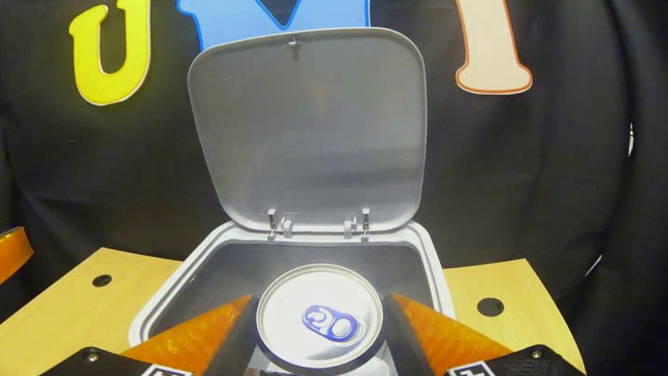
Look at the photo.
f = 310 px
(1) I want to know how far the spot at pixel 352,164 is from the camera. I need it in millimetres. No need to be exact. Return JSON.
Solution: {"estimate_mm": 256}
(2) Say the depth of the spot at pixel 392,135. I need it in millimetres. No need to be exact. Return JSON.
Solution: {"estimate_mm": 236}
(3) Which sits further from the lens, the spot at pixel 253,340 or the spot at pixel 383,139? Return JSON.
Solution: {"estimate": "spot at pixel 383,139"}
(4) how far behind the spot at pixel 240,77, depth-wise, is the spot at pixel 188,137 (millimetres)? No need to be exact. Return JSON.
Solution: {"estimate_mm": 280}
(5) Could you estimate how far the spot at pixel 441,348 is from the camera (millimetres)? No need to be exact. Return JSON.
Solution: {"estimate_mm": 92}
